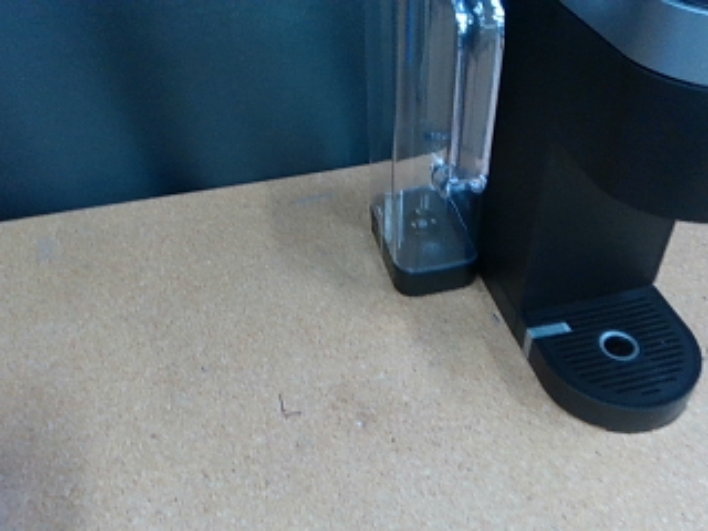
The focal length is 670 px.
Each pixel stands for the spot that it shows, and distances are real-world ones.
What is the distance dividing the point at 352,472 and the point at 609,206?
0.260 meters

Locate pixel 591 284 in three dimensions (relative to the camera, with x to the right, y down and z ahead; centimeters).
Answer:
(17.9, 1.5, 53.8)

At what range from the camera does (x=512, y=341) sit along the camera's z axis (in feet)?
1.828

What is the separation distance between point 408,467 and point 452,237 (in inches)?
7.63

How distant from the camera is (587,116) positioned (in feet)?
1.250

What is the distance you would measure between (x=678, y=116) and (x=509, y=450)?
10.27 inches

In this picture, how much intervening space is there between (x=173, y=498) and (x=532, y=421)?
10.22 inches

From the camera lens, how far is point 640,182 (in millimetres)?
359

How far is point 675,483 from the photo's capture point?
0.462 m

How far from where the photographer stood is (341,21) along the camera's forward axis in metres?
0.653

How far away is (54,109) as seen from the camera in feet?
2.124

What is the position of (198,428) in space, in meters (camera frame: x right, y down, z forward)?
(-0.124, 0.121, 0.505)

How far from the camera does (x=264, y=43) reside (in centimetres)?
64.8

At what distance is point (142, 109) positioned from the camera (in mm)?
666

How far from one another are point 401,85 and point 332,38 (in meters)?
0.230

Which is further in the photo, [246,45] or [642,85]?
[246,45]

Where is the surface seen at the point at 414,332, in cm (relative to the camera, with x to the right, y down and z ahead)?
(4.2, 5.7, 56.7)

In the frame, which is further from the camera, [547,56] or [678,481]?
[678,481]

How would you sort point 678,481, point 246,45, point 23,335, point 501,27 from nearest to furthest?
point 501,27 < point 678,481 < point 23,335 < point 246,45

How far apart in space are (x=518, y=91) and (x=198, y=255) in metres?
0.342

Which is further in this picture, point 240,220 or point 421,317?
point 240,220

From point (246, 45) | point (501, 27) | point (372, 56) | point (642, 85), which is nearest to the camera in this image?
point (642, 85)

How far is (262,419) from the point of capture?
50.9cm
